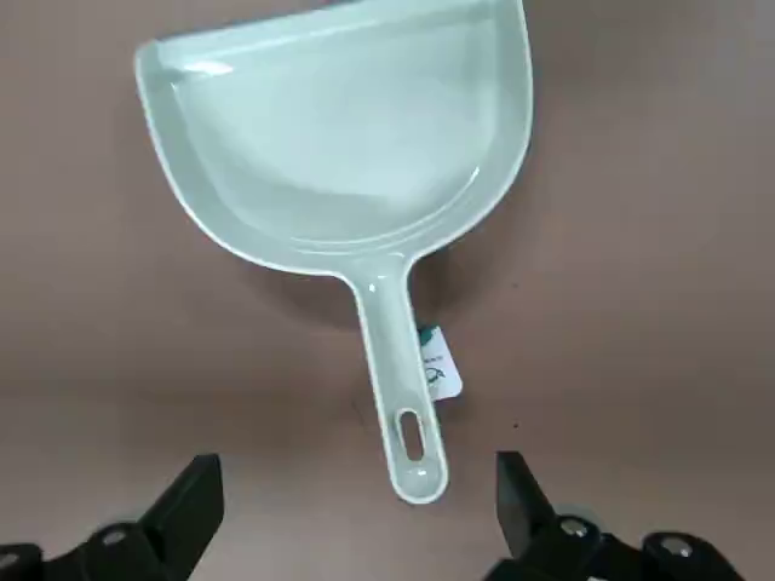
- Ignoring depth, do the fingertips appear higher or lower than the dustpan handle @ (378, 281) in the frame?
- Lower
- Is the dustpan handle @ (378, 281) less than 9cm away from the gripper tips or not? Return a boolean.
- False
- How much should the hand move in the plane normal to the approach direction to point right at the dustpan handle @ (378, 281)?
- Right: 0.2cm, then up: 4.8cm
